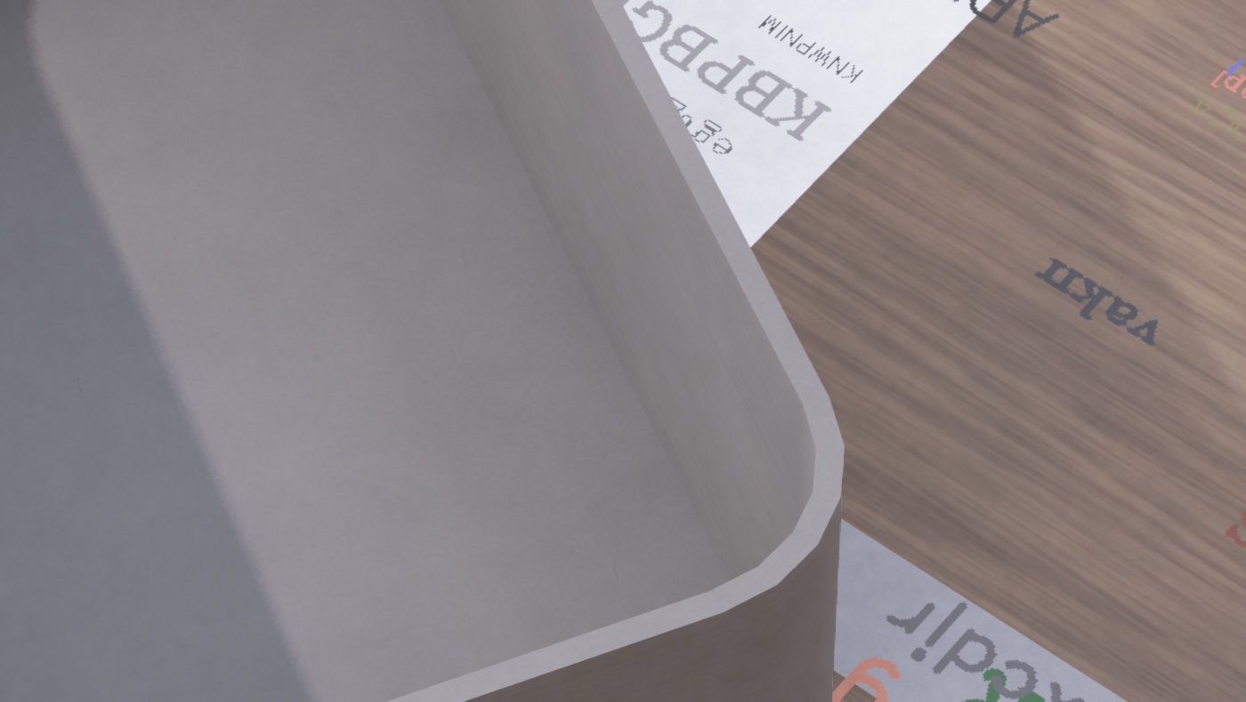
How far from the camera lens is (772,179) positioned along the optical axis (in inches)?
36.42

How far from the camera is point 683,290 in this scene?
83.5cm

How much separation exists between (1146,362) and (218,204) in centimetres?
16.9

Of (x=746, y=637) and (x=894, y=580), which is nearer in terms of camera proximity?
(x=746, y=637)

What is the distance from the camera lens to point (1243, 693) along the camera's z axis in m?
0.860

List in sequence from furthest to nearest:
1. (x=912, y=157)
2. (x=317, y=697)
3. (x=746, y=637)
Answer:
1. (x=912, y=157)
2. (x=317, y=697)
3. (x=746, y=637)

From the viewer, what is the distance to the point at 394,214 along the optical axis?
91.7 cm

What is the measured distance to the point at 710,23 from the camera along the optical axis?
947mm

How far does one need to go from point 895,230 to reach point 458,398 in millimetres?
87

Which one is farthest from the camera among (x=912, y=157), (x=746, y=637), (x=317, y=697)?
(x=912, y=157)

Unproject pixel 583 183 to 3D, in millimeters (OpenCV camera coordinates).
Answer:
(-7, -29, 881)

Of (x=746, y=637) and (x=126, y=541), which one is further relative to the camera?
(x=126, y=541)

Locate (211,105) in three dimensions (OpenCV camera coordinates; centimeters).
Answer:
(-7.5, -4.5, 93.2)

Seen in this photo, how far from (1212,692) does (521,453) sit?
12.6cm

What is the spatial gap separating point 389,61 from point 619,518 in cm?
11.0

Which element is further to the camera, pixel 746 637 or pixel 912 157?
pixel 912 157

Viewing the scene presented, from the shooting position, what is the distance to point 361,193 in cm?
92.0

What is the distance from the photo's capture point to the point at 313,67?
93.7 centimetres

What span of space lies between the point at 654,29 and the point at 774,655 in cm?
19.7

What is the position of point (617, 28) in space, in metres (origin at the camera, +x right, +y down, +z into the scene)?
(-0.001, -0.052, 0.830)

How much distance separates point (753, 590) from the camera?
765mm

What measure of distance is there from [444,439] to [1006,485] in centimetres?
9.8

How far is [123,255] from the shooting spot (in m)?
0.912
